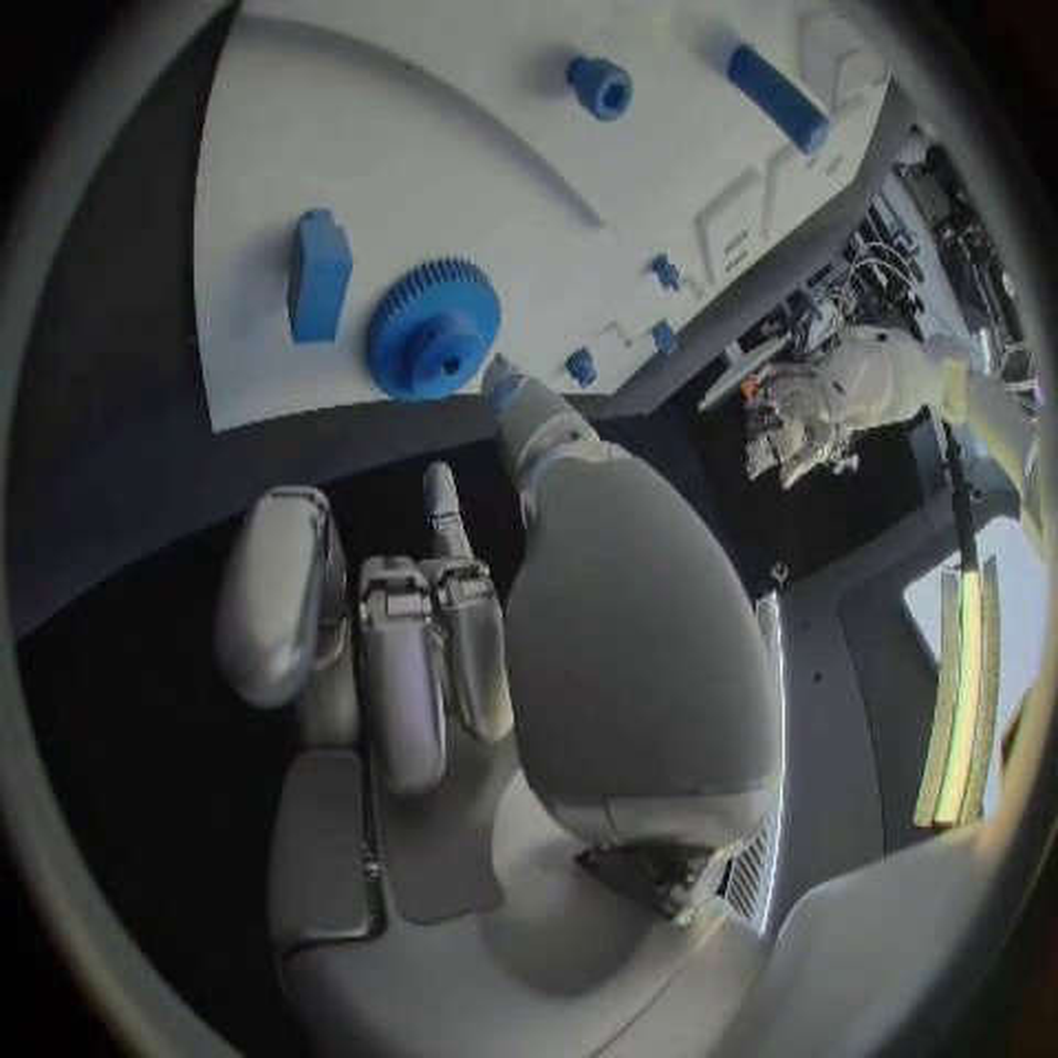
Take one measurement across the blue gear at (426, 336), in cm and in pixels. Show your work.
Actual size ≈ 5.5 cm
Edges: (379, 384), (485, 278)
Apparent size = √((485 − 379)² + (384 − 278)²) = 150 px
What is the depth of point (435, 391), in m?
0.122
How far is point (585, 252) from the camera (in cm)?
12.5
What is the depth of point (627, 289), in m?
0.173
